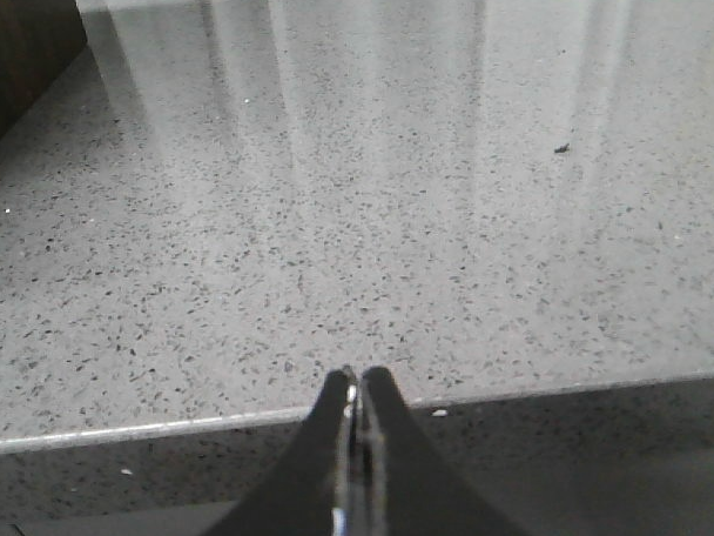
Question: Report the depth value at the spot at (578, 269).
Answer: 20.4cm

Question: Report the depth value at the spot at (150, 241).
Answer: 23.5cm

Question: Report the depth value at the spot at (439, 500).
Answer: 7.0cm

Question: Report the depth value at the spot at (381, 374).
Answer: 11.0cm

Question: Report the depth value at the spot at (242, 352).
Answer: 18.4cm

